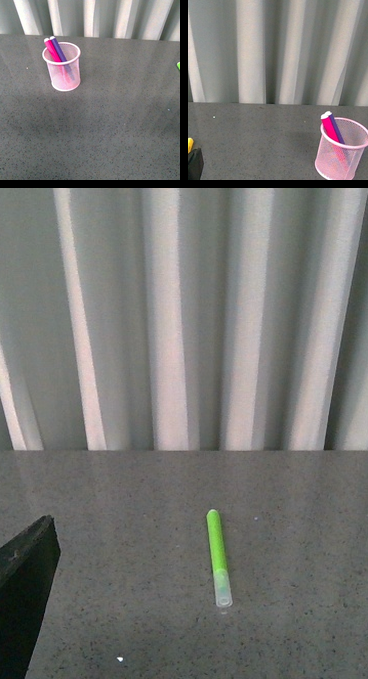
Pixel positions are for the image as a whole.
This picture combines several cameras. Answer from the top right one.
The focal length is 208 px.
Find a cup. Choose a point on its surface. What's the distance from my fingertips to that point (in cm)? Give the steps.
Where the fingertips would meet: pixel (283, 157), depth: about 10.2 cm
Cup: pixel (343, 150), depth: about 35.4 cm
Ahead = object depth - fingertip depth = 35.4 - 10.2 = 25.2 cm
Right of the fingertips: about 12.4 cm
Down from the fingertips: about 4.1 cm
Straight-line distance = sqrt(ahead^2 + right^2 + down^2) = sqrt(25.2^2 + 12.4^2 + 4.1^2) = 28.4 cm
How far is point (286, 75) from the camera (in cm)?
62.1
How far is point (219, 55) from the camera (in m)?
0.601
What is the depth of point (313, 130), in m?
0.551
